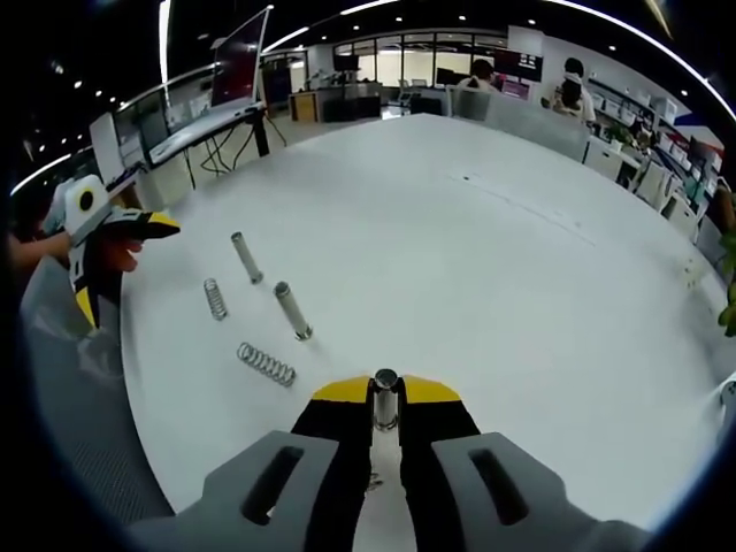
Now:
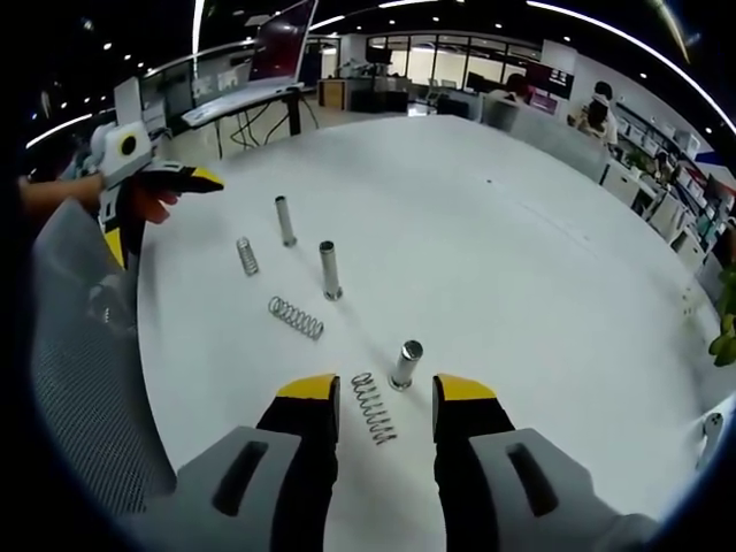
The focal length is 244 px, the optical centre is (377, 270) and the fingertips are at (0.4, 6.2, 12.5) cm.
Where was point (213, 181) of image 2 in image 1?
[169, 224]
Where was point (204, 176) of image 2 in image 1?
[159, 221]
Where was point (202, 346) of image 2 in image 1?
[183, 398]
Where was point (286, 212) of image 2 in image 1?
[246, 248]
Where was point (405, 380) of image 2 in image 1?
[387, 421]
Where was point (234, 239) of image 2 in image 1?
[202, 281]
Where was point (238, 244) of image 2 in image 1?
[206, 286]
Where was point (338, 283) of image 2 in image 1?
[305, 322]
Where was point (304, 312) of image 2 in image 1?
[273, 357]
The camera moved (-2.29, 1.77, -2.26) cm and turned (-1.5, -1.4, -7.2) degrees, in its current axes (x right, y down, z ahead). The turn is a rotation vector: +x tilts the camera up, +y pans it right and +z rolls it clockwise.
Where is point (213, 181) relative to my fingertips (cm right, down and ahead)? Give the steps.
Match in image 1: (169, 224)
Lens distortion: too large to triangulate
Depth ≈ 21.0 cm
Right of the camera ≈ -18.0 cm
Down from the camera ≈ -9.8 cm
Offset = (right, down, depth) - fingertips = (-18.0, -9.8, 21.0) - (0.4, 6.2, 12.5) = (-18.4, -16.0, 8.5) cm
Would the fingertips close on that exact spot? no
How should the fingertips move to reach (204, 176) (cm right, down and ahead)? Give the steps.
Match in image 1: (159, 221)
Lens distortion: too large to triangulate
Depth ≈ 20.4 cm
Right of the camera ≈ -19.1 cm
Down from the camera ≈ -10.3 cm
Offset = (right, down, depth) - fingertips = (-19.1, -10.3, 20.4) - (0.4, 6.2, 12.5) = (-19.5, -16.5, 7.9) cm
Would the fingertips close on that exact spot? no
